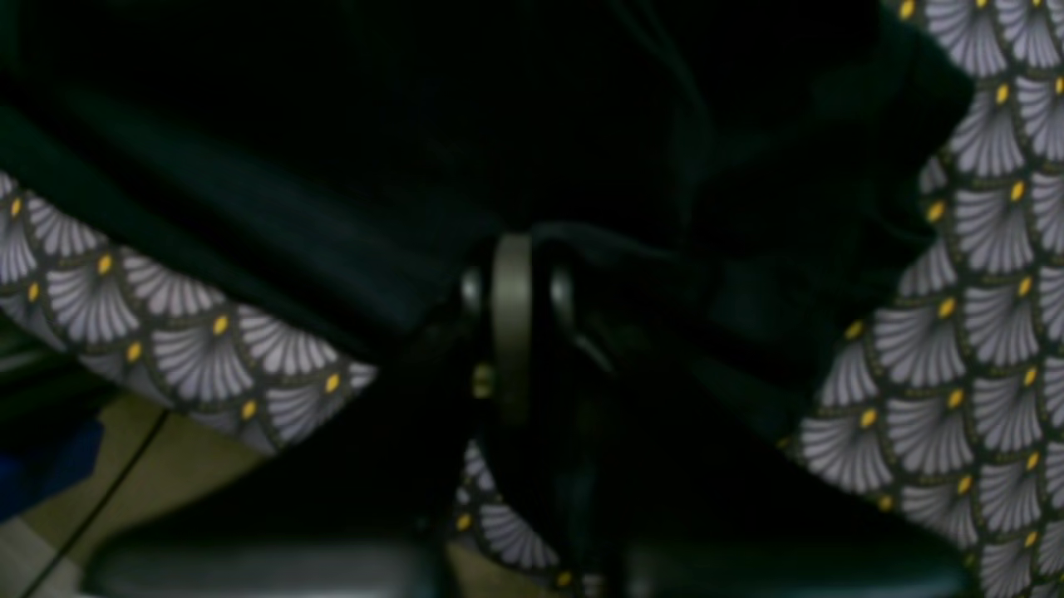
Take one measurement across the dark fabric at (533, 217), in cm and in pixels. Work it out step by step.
True size ≈ 24.1 cm
Opposite edges: (77, 217), (923, 217)
Apparent size = 923 − 77 = 846 px
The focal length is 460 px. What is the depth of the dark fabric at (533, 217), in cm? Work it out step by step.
Distance = focal length × true size / apparent size = 460 × 24.1 / 846 = 13.1 cm
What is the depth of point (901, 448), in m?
0.139
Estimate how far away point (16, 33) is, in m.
0.122
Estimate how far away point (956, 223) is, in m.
0.129
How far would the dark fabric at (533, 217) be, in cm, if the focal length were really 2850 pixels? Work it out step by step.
Distance = focal length × true size / apparent size = 2850 × 24.1 / 846 = 81.2 cm
